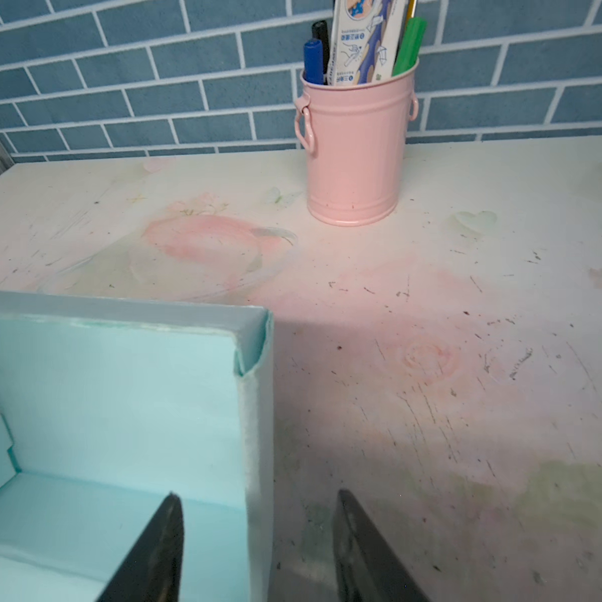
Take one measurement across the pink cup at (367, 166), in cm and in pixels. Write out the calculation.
Real size: about 11.5 cm
Edges: (354, 86), (376, 221)
Size in the image = sqrt((376 - 354)^2 + (221 - 86)^2) = 137 px
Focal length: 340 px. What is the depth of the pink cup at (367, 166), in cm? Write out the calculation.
Distance = focal length * real size / size in the image = 340 * 11.5 / 137 = 28.5 cm
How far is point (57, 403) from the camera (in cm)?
17.0
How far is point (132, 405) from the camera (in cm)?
16.2
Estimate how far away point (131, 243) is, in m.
0.39
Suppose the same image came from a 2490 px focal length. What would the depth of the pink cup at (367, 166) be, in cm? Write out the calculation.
Distance = focal length * real size / size in the image = 2490 * 11.5 / 137 = 209.0 cm
